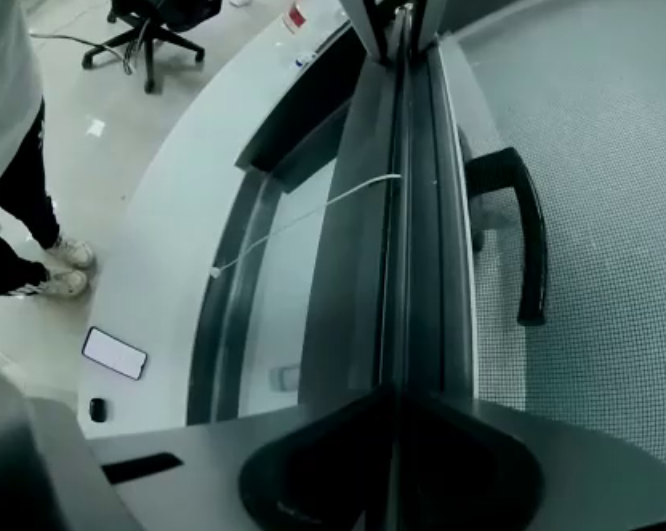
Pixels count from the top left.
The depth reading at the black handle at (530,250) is 10.2 centimeters.
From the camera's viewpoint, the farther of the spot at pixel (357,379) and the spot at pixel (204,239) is the spot at pixel (204,239).
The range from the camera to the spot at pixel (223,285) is 70.8 centimeters.
